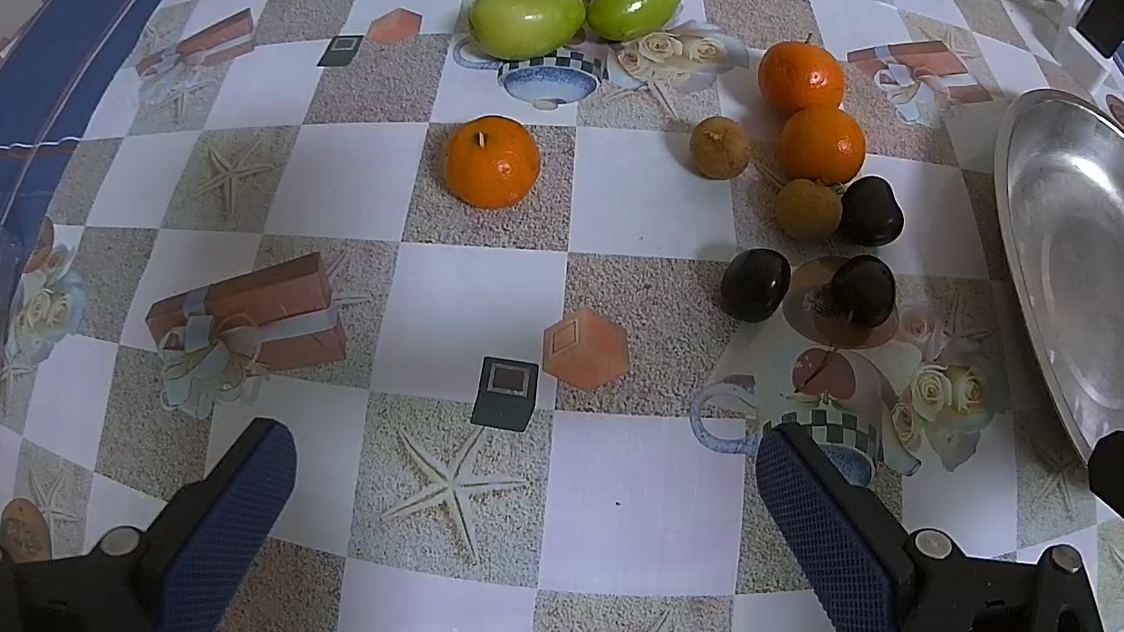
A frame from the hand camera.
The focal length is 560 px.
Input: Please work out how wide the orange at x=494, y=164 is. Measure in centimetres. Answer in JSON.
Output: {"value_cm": 3.5}
